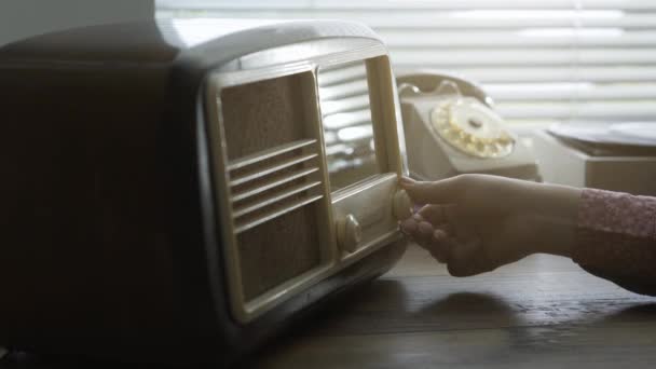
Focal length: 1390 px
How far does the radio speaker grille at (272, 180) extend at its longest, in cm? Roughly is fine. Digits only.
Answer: 19
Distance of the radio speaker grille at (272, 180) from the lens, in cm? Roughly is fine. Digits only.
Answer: 127
